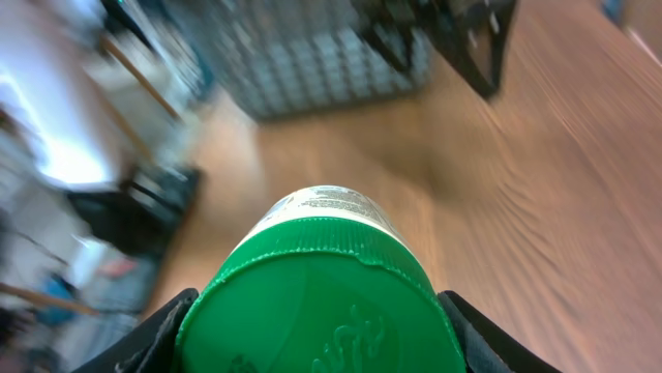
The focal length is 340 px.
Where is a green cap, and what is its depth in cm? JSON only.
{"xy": [316, 305], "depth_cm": 7.1}
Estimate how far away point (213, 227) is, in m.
0.51
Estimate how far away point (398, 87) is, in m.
0.57
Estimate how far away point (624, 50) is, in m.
0.60
